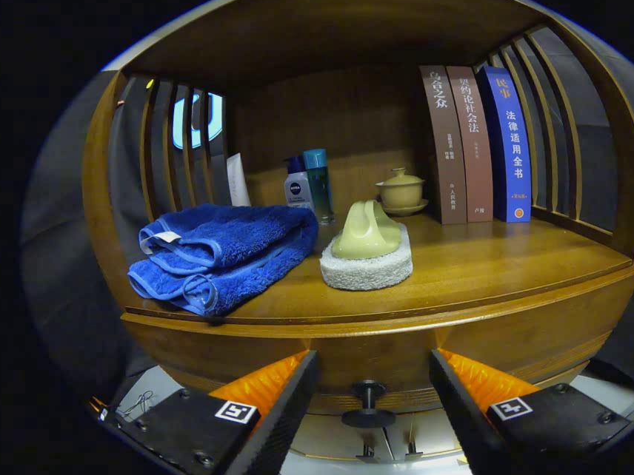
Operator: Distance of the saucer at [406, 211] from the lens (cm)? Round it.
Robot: 35 centimeters
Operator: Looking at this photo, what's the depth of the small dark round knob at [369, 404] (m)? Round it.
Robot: 0.11 meters
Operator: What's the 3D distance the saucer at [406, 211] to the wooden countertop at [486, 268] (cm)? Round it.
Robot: 21 centimeters
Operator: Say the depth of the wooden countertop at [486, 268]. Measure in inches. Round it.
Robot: 6 inches
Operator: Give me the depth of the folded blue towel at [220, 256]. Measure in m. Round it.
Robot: 0.18 meters
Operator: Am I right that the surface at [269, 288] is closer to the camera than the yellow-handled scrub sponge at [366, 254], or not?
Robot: Nope
